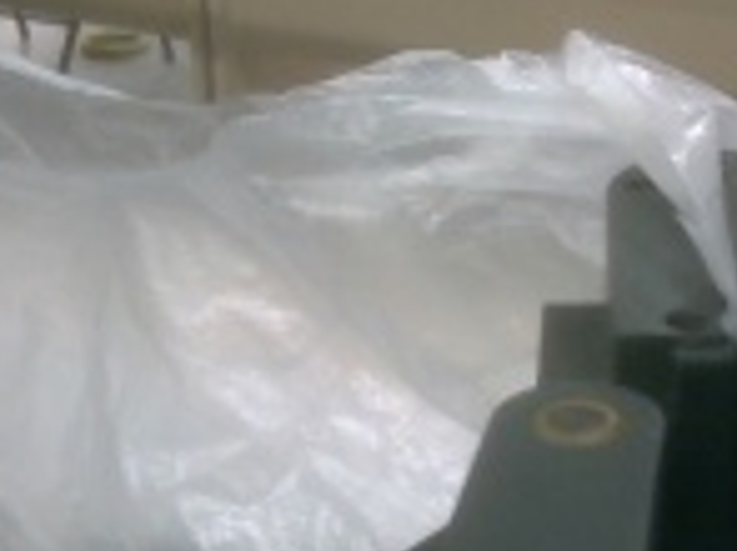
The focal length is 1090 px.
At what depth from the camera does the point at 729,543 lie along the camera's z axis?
79 mm

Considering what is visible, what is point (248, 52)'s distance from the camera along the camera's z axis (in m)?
1.946

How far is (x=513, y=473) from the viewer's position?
0.067 meters

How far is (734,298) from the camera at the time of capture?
86 millimetres

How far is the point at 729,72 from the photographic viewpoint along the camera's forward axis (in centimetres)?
162.5
